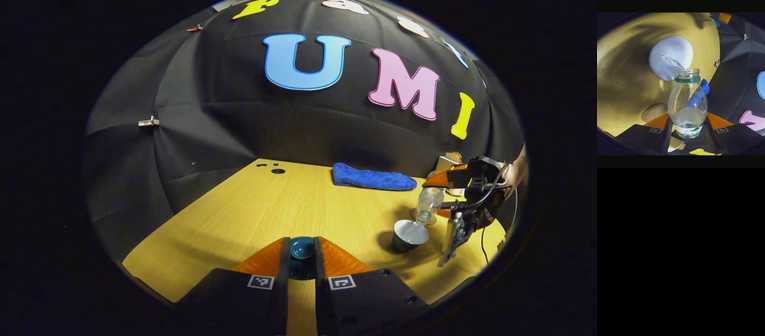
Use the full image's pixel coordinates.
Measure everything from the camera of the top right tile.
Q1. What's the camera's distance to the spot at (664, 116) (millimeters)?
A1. approx. 116mm

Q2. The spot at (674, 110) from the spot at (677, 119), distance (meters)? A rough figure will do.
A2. approx. 0.02m

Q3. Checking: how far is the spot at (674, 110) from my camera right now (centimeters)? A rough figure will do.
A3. approx. 9cm

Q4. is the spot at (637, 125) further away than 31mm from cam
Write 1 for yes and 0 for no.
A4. 1

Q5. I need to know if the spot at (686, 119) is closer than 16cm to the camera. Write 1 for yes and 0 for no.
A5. 1

